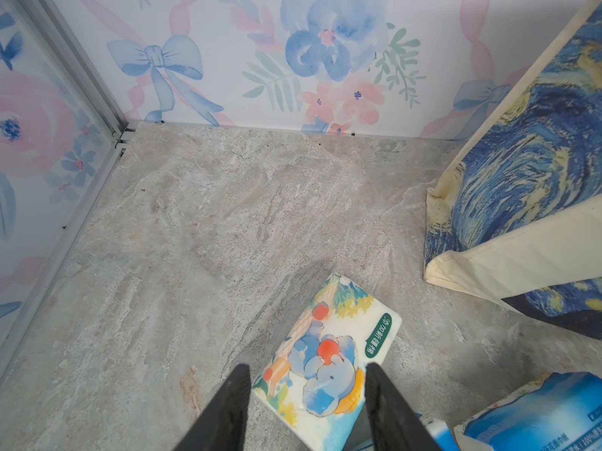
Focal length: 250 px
Camera-to-elephant-print pack @ (327, 351) range?
Around 0.239 metres.
Camera-to-spot at pixel (383, 108) range?
Around 0.452 metres.
Camera-to-spot at pixel (374, 238) range?
Around 0.365 metres.
Camera-to-spot at pixel (572, 131) range?
Around 0.190 metres.
Camera-to-spot at pixel (407, 211) range?
Around 0.389 metres.
Camera-to-spot at pixel (238, 412) range?
Around 0.077 metres.
Find out if the spot at pixel (564, 386) is farther than 0.6 metres from the camera
Write 1 for yes and 0 for no.
0
